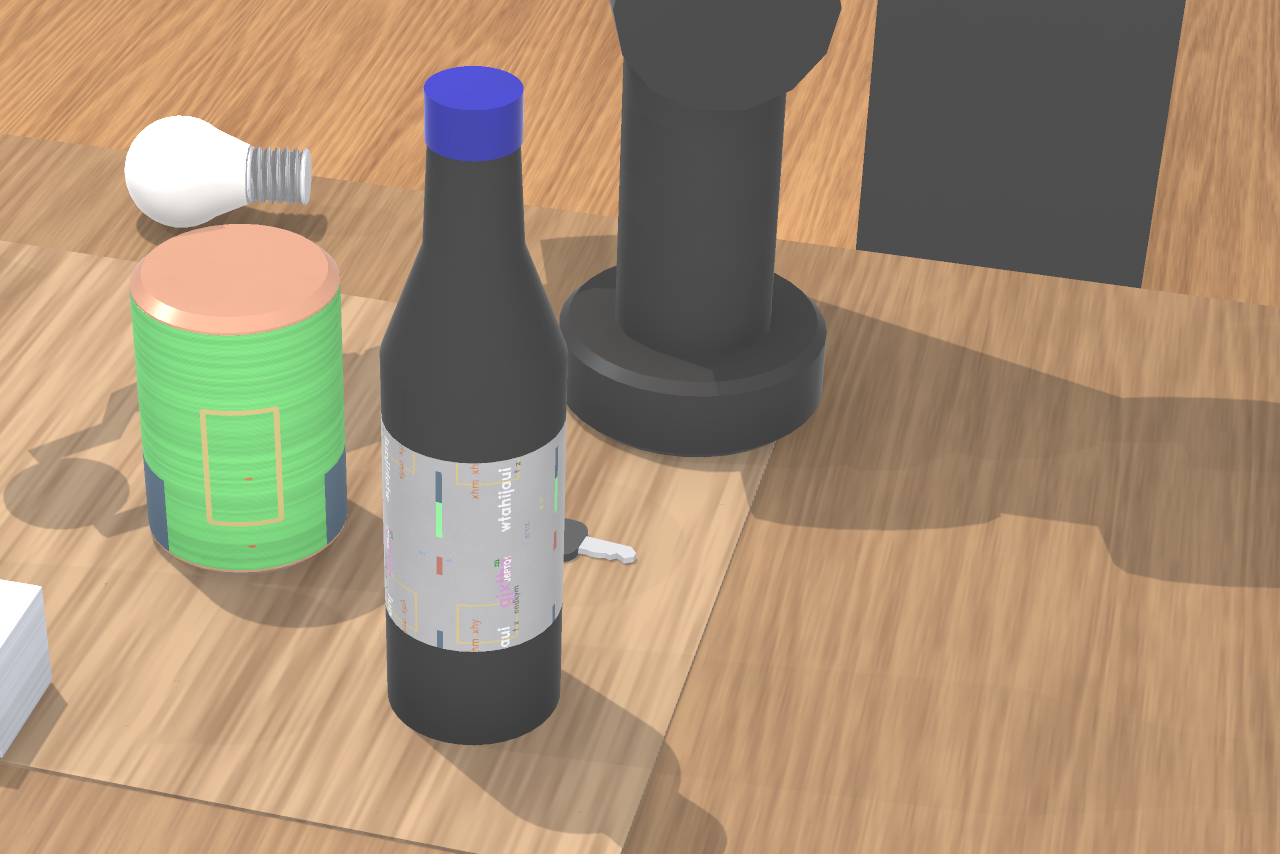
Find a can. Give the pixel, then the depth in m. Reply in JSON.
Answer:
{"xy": [241, 397], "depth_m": 0.945}

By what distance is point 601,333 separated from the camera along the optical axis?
107.5 cm

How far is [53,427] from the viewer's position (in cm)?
106.9

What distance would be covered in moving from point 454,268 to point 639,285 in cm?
23.3

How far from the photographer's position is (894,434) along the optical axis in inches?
42.80

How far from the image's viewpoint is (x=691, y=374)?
105.1 cm

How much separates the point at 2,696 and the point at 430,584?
14.7cm

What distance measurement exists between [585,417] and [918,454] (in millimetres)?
133

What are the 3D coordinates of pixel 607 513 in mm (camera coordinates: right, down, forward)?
(-12, 33, 1032)

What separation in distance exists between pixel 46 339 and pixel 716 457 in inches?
11.27

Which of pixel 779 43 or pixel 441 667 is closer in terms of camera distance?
pixel 441 667

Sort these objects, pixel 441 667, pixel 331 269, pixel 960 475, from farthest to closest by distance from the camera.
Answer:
1. pixel 960 475
2. pixel 331 269
3. pixel 441 667

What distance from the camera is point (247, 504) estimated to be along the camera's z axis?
3.181ft

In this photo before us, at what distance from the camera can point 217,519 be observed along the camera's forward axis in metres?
0.973

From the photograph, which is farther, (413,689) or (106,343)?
(106,343)

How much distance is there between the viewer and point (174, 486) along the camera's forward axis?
973 mm

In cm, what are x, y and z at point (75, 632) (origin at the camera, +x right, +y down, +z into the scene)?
(-20.0, 7.3, 96.0)

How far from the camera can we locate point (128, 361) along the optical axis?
1.111 m
